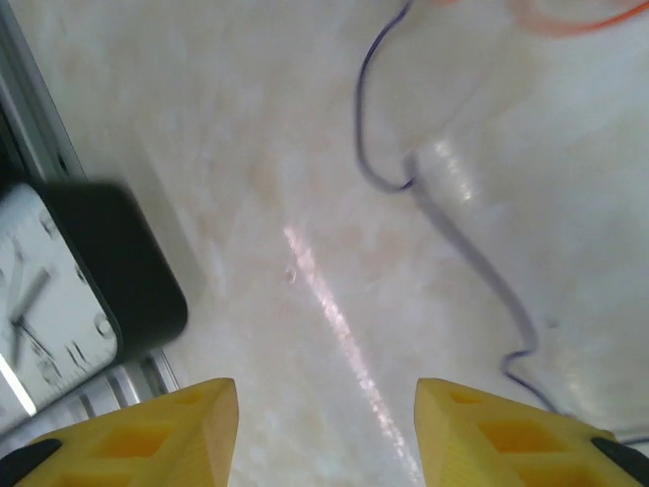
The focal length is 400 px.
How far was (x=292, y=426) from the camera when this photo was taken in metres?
0.185

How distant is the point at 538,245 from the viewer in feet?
0.464

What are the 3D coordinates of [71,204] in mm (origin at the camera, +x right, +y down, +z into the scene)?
(-114, -19, 178)

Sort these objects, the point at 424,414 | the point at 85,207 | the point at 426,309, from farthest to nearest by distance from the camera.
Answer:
the point at 85,207, the point at 426,309, the point at 424,414

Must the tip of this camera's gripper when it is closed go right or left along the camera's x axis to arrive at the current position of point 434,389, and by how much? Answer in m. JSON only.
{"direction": "right", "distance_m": 0.022}

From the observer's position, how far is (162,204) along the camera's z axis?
205 mm

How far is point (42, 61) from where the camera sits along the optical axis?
23.4 cm

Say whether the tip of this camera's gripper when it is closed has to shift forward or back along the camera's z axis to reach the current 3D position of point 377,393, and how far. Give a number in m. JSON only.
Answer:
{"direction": "forward", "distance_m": 0.075}

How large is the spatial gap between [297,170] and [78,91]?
147 mm

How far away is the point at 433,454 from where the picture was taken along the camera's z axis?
0.268 ft

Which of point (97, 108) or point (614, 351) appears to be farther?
point (97, 108)

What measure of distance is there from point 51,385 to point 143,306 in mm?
67

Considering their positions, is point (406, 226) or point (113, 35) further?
point (113, 35)

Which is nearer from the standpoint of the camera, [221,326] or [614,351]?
[614,351]

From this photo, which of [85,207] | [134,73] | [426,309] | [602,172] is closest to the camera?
[602,172]

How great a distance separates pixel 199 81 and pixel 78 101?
0.280 feet

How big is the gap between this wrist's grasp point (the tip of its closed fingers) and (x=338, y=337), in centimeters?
8.0

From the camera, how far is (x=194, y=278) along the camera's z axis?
0.659ft

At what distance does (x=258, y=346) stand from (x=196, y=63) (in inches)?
5.50

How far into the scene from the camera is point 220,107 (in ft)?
0.619

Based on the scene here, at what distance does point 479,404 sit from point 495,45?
127 millimetres

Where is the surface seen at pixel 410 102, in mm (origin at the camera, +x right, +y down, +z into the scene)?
(33, -57, 155)

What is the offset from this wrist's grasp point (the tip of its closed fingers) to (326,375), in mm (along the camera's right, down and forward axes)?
(0, 21, 83)

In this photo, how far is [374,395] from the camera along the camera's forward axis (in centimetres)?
16.9

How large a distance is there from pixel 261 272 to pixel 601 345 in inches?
5.38

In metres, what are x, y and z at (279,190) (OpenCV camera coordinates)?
(-0.020, -0.026, 0.180)

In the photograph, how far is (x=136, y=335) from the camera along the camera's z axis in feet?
0.571
